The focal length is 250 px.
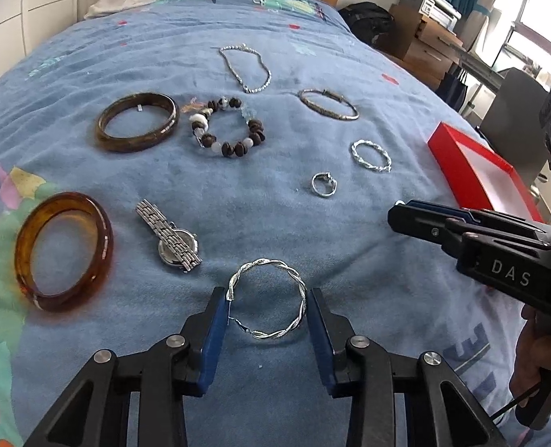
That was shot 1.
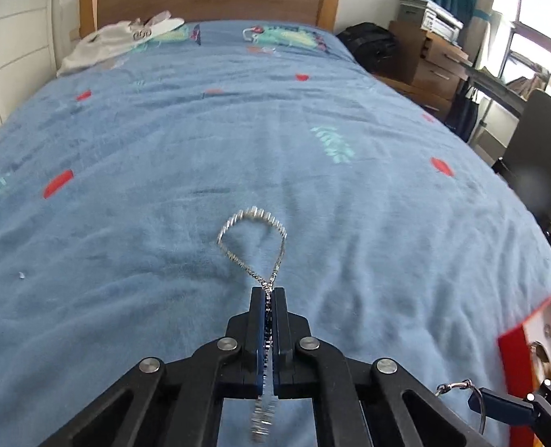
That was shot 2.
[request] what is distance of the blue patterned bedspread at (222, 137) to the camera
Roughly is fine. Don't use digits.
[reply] twenty-eight centimetres
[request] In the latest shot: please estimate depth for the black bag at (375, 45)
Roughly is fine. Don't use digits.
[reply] one hundred ten centimetres
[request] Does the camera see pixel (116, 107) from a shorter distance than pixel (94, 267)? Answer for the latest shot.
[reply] no
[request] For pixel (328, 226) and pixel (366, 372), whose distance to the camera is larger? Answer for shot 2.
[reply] pixel (328, 226)
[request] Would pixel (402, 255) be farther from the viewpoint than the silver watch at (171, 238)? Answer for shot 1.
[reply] yes
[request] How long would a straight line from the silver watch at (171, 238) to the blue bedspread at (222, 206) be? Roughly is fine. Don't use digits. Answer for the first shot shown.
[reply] four centimetres
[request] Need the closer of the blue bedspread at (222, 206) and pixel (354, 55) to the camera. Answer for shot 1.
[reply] the blue bedspread at (222, 206)
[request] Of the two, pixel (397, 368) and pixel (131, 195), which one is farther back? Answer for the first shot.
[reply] pixel (131, 195)
